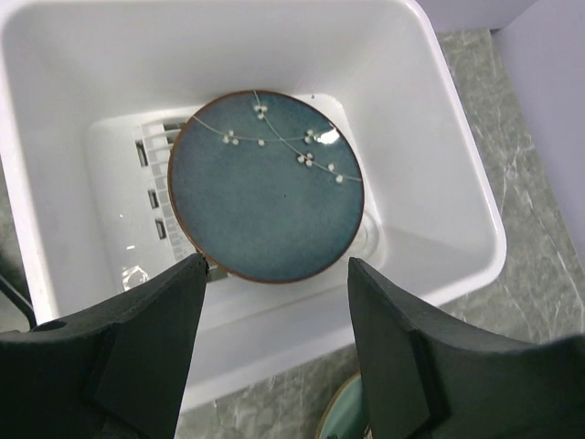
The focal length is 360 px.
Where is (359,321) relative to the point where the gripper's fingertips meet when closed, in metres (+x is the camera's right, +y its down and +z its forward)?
(0.030, 0.017, -0.024)

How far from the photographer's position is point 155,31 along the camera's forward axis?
27.7cm

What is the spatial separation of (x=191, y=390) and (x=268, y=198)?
223 millimetres

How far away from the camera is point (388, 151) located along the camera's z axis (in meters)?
0.408

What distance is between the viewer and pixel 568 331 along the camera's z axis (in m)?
0.539

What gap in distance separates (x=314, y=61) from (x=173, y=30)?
15.9 centimetres

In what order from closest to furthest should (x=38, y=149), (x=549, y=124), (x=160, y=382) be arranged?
1. (x=160, y=382)
2. (x=38, y=149)
3. (x=549, y=124)

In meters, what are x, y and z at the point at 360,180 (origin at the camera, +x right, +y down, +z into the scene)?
(0.080, -0.047, 0.412)

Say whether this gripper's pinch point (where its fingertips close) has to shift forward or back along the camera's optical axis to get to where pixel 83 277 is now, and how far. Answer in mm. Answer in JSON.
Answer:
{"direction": "forward", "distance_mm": 93}

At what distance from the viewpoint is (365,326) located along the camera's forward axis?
0.381ft

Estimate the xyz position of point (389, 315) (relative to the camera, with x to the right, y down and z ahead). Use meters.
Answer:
(0.024, 0.023, 0.087)

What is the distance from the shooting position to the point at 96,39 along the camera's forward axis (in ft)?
0.875

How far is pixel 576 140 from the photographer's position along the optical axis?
22.59 inches

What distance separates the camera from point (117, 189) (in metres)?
0.349

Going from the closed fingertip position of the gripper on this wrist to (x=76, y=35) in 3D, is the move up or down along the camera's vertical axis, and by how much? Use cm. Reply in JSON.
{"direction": "up", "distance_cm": 15.2}

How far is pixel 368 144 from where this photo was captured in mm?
431

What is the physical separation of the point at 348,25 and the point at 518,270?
0.430 metres

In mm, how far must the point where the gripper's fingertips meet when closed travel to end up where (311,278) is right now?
254

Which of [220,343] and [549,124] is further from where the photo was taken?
[549,124]

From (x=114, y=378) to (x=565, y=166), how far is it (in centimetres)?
73.4

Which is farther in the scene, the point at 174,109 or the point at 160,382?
the point at 174,109

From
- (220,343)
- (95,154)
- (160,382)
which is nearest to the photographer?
(160,382)

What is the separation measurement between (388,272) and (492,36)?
527 millimetres

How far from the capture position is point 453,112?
0.322m

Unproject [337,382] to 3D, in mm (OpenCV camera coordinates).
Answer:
(54, 185, 410)

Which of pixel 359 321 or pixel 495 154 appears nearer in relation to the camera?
pixel 359 321

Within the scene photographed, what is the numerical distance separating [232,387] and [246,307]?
0.152 m
